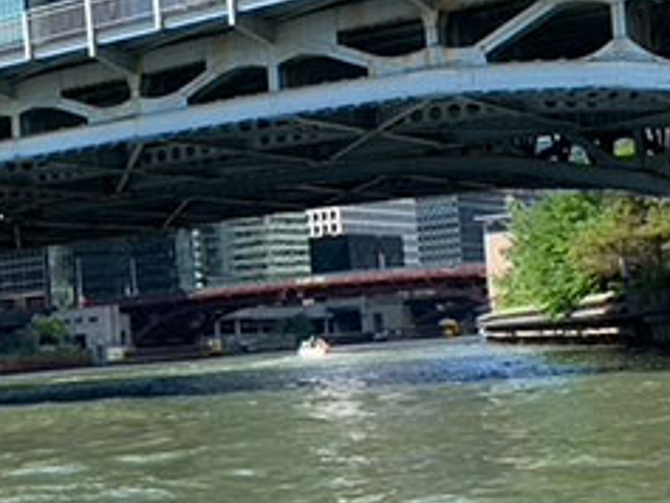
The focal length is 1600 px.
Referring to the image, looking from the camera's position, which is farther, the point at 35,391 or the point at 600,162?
the point at 35,391

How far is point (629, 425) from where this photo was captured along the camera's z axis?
1027 inches

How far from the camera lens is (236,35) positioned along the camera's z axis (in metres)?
40.7

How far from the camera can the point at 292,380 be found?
6303 centimetres

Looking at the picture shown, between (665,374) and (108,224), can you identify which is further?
(108,224)

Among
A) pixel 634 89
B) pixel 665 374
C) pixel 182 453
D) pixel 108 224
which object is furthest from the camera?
pixel 108 224

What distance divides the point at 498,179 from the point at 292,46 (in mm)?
16949

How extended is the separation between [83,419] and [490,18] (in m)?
14.6

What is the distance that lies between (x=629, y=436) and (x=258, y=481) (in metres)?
5.95

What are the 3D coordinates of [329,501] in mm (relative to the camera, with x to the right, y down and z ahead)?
(-78, 2838, 18525)

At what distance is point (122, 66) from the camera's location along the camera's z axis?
1642 inches

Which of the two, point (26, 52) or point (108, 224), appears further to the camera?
point (108, 224)

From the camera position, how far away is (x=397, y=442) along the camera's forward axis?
26.2 meters

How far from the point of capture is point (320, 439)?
91.8ft

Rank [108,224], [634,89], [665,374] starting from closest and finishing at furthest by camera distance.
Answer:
[634,89]
[665,374]
[108,224]

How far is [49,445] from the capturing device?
31.8 meters

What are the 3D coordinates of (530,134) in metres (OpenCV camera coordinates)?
(5.42, -3.30, 45.44)

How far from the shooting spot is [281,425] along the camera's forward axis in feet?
108

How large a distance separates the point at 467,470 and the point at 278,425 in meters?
12.5

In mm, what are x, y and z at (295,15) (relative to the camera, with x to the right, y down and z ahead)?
(-969, -5833, 39466)

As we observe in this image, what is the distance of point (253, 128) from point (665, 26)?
10794 mm

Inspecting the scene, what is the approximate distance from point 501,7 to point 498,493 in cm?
2347

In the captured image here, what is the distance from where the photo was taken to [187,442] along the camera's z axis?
29.6 metres
